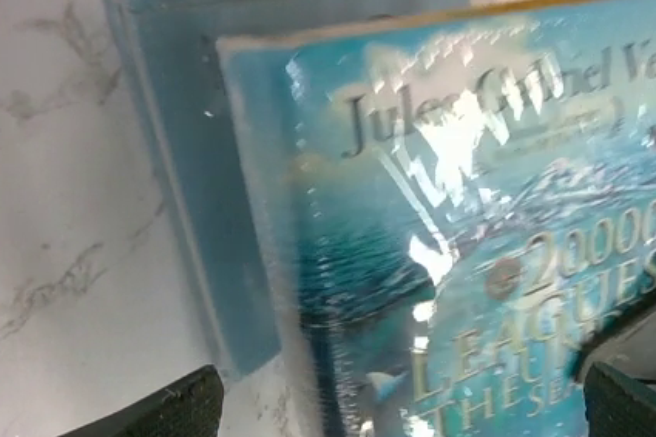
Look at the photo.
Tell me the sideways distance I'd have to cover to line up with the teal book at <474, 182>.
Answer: right 19 millimeters
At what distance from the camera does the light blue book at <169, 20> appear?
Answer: ~195 millimeters
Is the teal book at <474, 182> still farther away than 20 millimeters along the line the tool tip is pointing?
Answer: yes
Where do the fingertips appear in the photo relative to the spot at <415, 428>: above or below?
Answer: above
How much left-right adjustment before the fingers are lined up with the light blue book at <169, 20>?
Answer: left 75 millimeters
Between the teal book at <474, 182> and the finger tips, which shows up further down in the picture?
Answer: the finger tips
